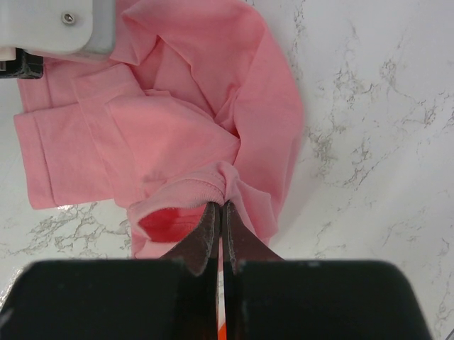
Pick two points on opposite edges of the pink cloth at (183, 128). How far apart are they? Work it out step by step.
Actual span ≈ 27.8 cm
Opposite edges: (16, 128), (301, 128)
Apparent span = 301 - 16 = 285 px
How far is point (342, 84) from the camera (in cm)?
28.4
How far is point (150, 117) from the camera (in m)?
0.21
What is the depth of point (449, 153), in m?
0.30
